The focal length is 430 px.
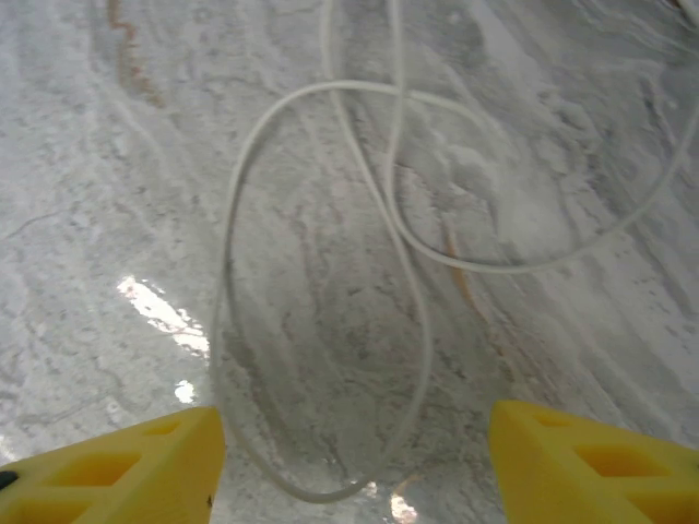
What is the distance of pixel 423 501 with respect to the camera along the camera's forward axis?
0.104 m

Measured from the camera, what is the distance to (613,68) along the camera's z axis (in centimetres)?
9.6

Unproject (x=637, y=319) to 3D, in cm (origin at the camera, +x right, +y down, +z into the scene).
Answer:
(6.7, 1.3, 9.9)

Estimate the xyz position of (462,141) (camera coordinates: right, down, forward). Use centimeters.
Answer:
(2.6, -2.8, 9.9)

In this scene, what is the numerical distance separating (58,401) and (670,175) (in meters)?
0.159

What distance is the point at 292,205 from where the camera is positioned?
0.337 feet

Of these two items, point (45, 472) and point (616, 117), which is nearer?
point (45, 472)

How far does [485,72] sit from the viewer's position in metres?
0.098

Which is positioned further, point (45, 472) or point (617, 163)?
point (617, 163)

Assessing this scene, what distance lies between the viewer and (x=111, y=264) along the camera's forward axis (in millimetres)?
107

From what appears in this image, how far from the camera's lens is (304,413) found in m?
0.105

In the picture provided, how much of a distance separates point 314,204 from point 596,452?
7.5 centimetres

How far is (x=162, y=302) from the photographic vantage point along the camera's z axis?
106mm

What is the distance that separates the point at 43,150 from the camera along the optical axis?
0.106m

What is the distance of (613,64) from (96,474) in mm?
133

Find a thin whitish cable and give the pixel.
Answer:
(227,251)

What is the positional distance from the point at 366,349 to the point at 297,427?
0.026 m
